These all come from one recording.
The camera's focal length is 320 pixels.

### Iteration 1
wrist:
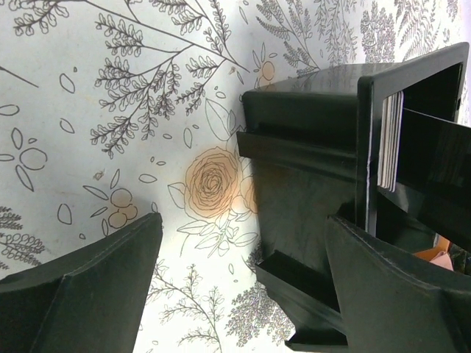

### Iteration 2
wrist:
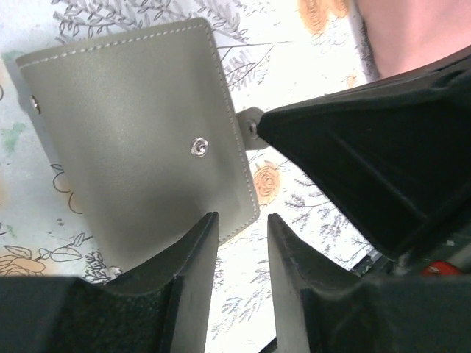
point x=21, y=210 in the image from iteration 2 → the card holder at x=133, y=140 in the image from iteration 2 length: 2 inches.
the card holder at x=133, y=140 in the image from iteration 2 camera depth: 5 inches.
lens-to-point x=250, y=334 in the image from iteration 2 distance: 8 inches.
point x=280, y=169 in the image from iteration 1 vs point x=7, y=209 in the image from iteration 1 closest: Point x=7, y=209 in the image from iteration 1.
